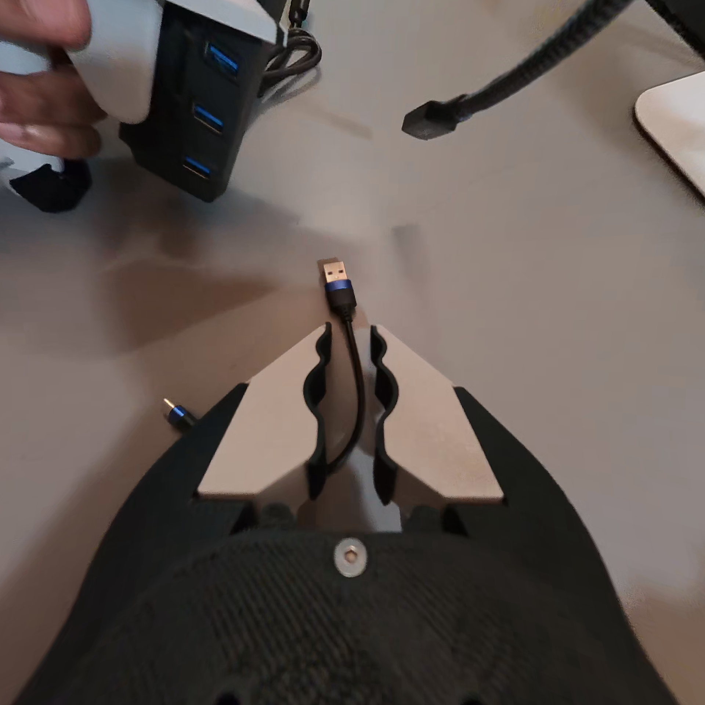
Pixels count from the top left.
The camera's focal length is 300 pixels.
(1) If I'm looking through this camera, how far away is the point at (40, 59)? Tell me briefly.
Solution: Approximately 12.5 cm.
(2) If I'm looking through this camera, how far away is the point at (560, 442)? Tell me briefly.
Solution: Approximately 15.0 cm.
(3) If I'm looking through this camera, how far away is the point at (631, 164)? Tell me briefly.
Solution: Approximately 20.5 cm.
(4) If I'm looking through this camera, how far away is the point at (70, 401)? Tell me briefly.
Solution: Approximately 14.3 cm.
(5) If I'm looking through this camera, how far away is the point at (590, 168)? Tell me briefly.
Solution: Approximately 20.1 cm.
